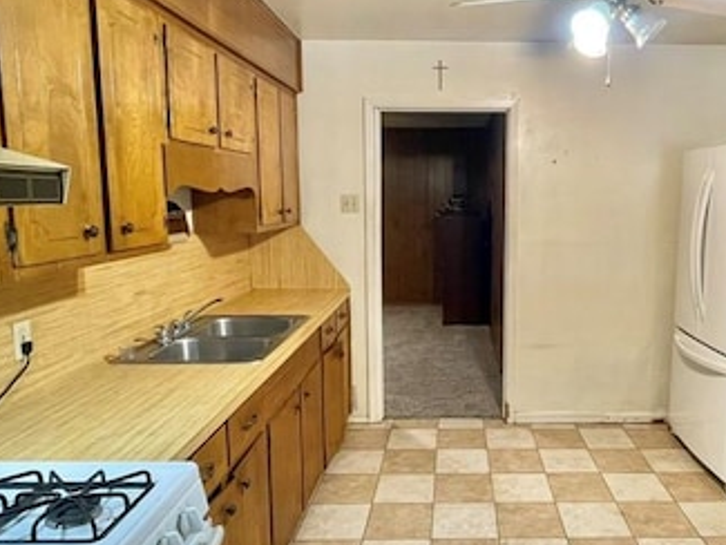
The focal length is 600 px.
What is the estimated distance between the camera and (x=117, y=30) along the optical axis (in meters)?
1.88

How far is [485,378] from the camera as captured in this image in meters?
4.71

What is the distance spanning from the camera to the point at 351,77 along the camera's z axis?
3657 mm

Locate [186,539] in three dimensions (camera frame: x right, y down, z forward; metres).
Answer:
(-0.33, 0.53, 1.27)

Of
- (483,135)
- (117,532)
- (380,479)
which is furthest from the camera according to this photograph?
(483,135)

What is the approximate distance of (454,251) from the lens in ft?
21.8

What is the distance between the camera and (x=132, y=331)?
255 centimetres

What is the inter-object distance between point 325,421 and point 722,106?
9.79 feet

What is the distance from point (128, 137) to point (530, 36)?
2354 millimetres

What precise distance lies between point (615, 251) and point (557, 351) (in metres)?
0.74

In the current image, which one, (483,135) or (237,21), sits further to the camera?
(483,135)

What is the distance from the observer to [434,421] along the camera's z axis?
12.8ft

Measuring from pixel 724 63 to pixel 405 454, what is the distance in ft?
9.94

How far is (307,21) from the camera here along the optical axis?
10.7 ft

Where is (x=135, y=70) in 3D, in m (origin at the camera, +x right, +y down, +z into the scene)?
(-0.66, -0.61, 1.97)

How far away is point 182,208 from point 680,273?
2.71 meters

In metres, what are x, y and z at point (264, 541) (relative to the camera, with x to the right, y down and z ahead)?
(-0.32, 0.94, 2.18)

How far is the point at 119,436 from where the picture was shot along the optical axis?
5.41 feet

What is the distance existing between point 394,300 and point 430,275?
22.2 inches

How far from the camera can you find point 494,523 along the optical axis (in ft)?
8.71

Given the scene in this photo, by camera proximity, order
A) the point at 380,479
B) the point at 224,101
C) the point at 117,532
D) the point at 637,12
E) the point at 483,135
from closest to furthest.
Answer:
the point at 117,532 → the point at 637,12 → the point at 224,101 → the point at 380,479 → the point at 483,135

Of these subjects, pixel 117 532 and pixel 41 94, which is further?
pixel 41 94

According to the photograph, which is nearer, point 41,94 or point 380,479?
point 41,94
